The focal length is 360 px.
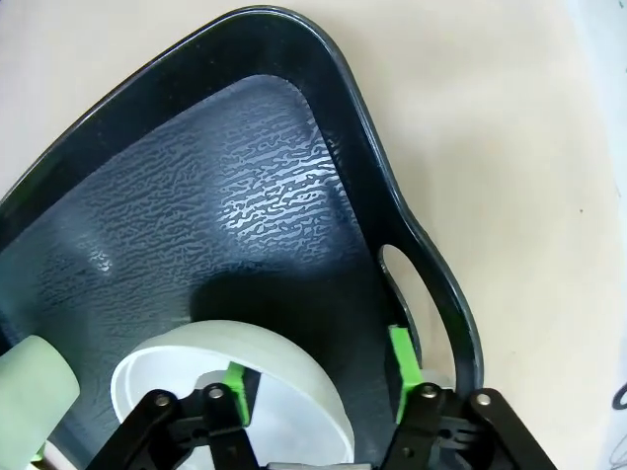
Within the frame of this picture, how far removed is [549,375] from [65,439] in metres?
0.432

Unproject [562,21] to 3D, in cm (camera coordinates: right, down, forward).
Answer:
(10.4, -9.1, 10.5)

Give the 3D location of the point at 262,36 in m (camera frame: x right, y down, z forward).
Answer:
(-0.018, -0.070, 0.113)

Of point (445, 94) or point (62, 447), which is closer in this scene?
point (445, 94)

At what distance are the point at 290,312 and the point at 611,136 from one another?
0.173m

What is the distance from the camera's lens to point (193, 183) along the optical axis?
15.3cm

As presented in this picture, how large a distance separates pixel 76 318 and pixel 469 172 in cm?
24.8

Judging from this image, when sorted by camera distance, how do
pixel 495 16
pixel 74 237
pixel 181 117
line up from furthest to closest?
pixel 74 237, pixel 181 117, pixel 495 16

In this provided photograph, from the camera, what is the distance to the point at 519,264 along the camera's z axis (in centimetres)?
14.4

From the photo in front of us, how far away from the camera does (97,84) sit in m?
0.147

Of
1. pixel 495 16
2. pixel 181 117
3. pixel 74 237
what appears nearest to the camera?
pixel 495 16

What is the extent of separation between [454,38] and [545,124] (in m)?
0.052

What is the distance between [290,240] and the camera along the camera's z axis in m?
0.155

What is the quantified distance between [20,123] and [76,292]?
115mm

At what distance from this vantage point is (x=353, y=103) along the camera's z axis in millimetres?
108

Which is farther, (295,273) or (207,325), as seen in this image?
(295,273)

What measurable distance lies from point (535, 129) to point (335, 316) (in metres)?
0.122

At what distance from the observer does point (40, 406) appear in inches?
7.16

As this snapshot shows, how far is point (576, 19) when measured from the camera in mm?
102

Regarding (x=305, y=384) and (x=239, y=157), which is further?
(x=239, y=157)

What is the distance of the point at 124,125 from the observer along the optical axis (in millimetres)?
138

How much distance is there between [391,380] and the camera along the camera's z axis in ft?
0.394

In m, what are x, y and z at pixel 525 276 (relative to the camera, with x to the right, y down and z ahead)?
(0.098, 0.019, 0.145)
